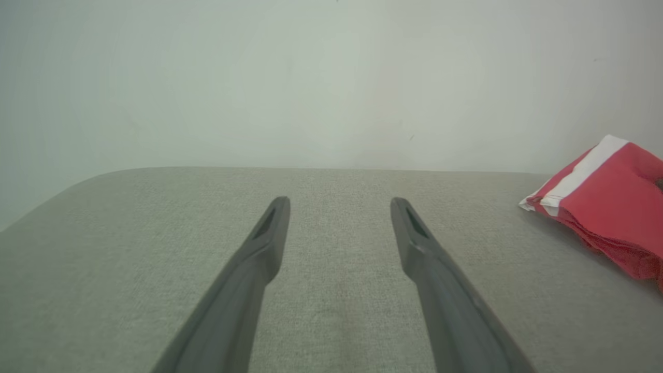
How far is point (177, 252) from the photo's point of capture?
0.726 feet

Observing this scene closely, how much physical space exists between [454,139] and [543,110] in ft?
0.693

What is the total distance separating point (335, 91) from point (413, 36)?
0.576 ft

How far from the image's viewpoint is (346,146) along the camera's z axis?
1.839 feet

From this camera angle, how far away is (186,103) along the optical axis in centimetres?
48.8

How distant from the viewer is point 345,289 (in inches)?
7.64

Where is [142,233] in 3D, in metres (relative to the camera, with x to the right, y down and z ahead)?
(-0.187, 0.037, 0.241)

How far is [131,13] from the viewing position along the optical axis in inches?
16.03

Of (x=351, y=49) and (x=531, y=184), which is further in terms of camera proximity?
(x=351, y=49)

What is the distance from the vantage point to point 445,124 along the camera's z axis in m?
0.553

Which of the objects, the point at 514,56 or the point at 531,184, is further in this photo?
the point at 514,56

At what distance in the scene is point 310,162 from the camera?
57.3 cm

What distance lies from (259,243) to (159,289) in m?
0.163

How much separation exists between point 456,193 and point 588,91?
51.5 cm

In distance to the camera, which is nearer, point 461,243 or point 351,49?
point 461,243

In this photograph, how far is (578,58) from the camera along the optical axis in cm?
49.7

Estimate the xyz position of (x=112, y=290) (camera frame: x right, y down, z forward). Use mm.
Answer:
(-171, 73, 186)
